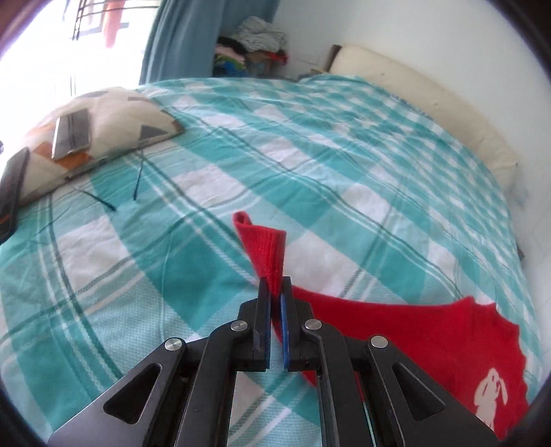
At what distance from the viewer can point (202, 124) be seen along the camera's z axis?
392mm

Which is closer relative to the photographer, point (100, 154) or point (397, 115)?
point (100, 154)

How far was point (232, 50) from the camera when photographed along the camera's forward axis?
1.284m

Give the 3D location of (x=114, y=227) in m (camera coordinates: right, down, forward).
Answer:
(-0.174, 0.000, 0.186)

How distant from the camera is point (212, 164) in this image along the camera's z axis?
0.995 ft

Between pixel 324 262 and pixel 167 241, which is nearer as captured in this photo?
pixel 167 241

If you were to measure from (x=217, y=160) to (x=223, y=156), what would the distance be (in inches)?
0.70

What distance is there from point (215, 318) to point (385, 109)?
1.380m

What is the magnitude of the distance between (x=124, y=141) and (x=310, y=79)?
1.447 m

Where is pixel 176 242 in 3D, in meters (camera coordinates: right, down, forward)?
(-0.097, 0.014, 0.198)

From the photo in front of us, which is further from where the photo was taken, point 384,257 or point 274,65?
point 274,65

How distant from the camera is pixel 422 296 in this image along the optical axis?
0.710 ft

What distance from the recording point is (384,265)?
0.239 metres

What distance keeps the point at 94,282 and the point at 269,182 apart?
25.3cm

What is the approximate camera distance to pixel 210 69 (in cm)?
126.3

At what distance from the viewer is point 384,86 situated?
42.34 inches

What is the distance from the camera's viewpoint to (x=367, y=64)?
1.090 m
